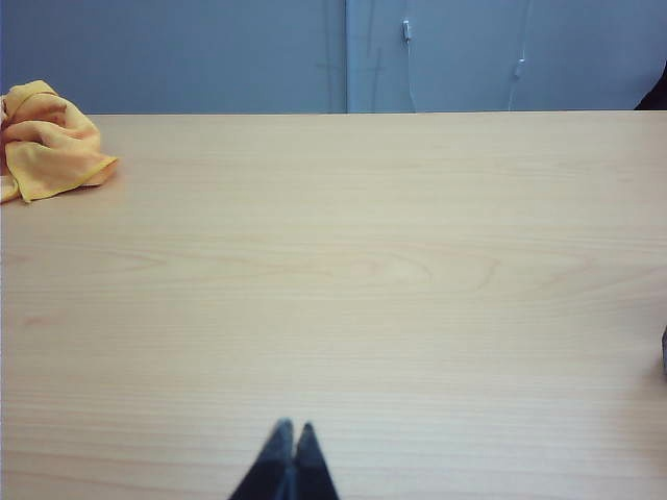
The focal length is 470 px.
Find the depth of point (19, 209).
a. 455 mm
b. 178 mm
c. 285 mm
a. 455 mm
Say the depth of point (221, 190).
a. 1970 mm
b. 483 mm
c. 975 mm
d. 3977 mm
b. 483 mm
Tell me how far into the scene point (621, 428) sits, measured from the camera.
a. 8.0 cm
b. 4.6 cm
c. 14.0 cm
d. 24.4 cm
d. 24.4 cm
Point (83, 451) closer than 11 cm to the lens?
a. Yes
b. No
b. No
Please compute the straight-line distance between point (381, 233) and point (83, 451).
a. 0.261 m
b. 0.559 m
a. 0.261 m
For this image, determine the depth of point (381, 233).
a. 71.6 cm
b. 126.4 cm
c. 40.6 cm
c. 40.6 cm
